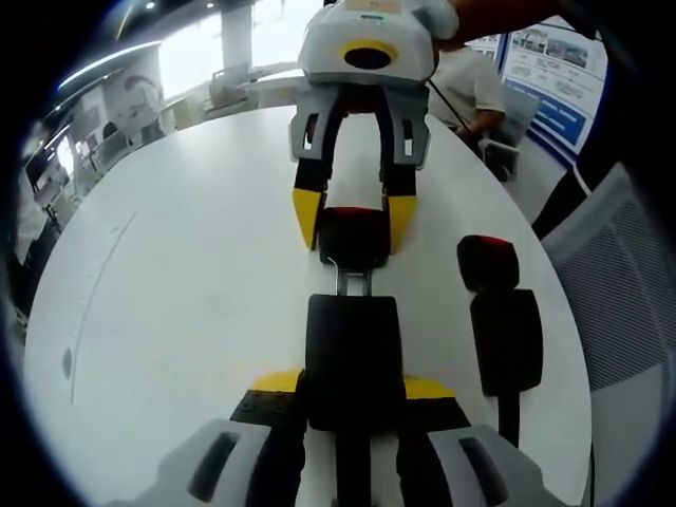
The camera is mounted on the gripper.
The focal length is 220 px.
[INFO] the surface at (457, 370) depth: 12.6 cm
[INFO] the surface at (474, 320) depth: 14.0 cm
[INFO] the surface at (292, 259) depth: 17.4 cm
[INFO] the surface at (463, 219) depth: 21.5 cm
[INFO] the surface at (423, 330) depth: 14.3 cm
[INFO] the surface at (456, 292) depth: 16.2 cm
